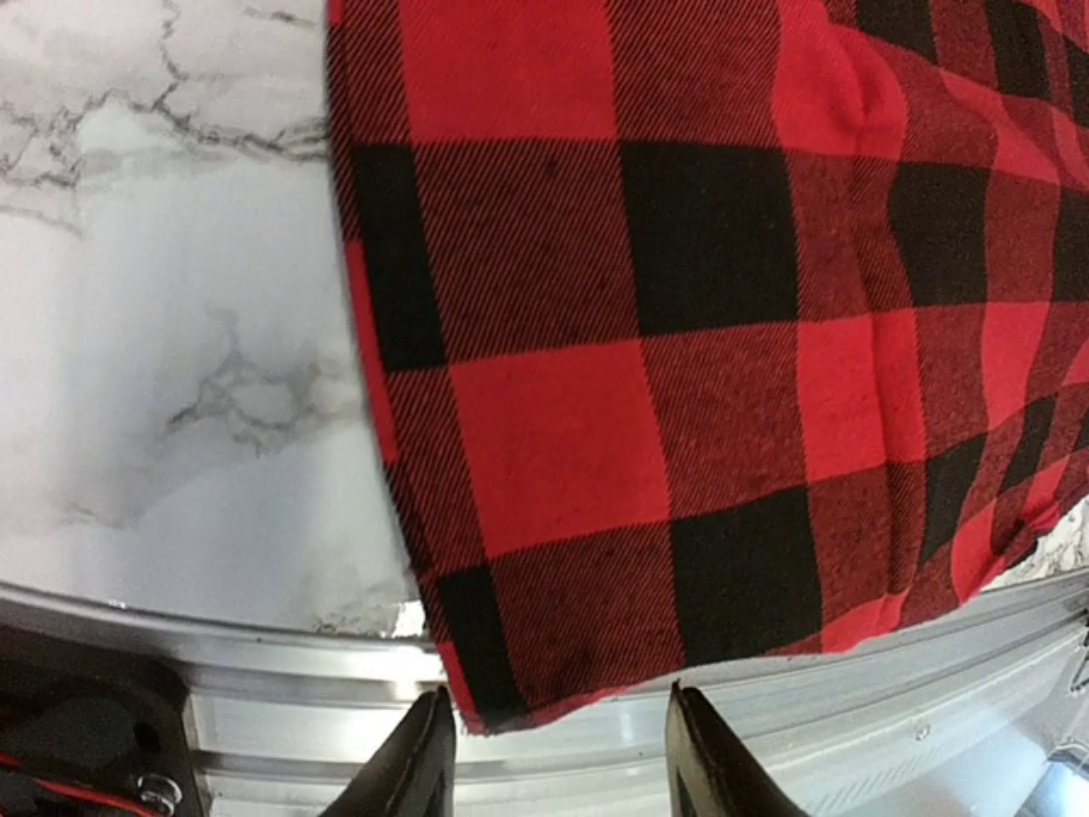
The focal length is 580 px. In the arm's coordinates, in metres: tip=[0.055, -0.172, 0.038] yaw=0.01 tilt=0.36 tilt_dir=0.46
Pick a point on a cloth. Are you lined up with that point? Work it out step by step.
Cloth: at (720, 279)
Where the gripper would land: (524, 645)
Gap right in the picture ≈ 0.047 m
Gap up in the picture ≈ 0.073 m
Picture right, in the arm's axes = (cos(yaw), sin(yaw)) = (cos(0.01), sin(0.01)) = (1.000, 0.010)
Picture up, in the arm's axes = (-sin(yaw), cos(yaw)) = (-0.010, 1.000)
Move = gap right * picture right + gap up * picture up = 0.047 * (1.000, 0.010) + 0.073 * (-0.010, 1.000) = (0.046, 0.073) m
Goal = tip + move = (0.055, -0.172) + (0.046, 0.073) = (0.101, -0.099) m
Length of the move = sqrt(0.046^2 + 0.073^2) = 0.086 m
Lined up (within 0.02 m)? 0.086 >= 0.02, so no
